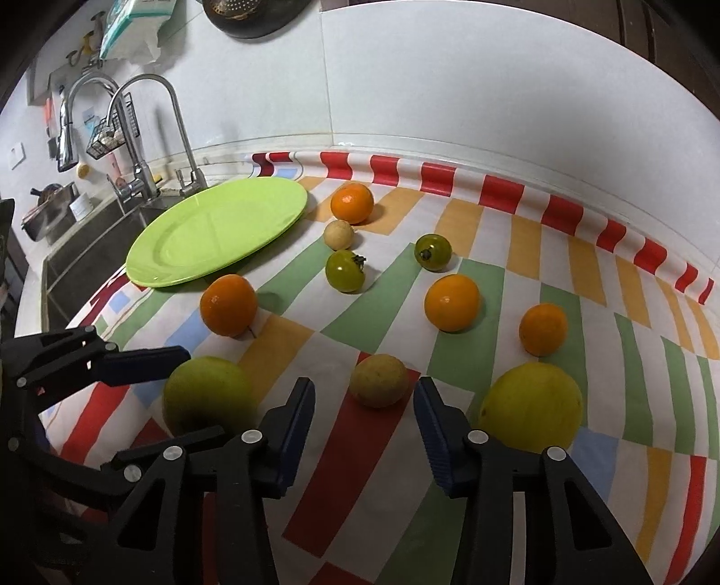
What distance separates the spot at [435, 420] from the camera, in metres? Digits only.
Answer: 0.09
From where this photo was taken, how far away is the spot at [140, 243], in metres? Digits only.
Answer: 0.24
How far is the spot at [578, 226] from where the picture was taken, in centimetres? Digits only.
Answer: 23
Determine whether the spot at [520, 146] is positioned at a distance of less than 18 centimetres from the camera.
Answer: nope
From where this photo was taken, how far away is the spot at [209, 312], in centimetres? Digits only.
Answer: 15
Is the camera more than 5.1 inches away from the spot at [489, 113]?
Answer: yep
